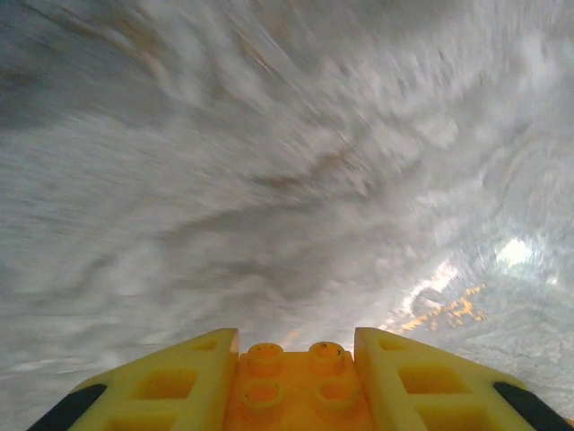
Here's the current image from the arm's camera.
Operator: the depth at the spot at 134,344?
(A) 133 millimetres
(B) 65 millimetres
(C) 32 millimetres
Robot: (A) 133 millimetres
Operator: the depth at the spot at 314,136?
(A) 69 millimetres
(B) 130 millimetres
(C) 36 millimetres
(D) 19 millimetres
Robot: (B) 130 millimetres
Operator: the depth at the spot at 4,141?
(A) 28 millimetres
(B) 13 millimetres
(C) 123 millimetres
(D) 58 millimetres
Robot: (C) 123 millimetres
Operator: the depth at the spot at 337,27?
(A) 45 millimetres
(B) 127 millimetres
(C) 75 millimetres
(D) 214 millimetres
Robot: (B) 127 millimetres
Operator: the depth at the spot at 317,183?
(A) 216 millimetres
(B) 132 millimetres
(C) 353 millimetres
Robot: (B) 132 millimetres
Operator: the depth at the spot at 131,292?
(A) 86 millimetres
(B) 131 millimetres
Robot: (B) 131 millimetres
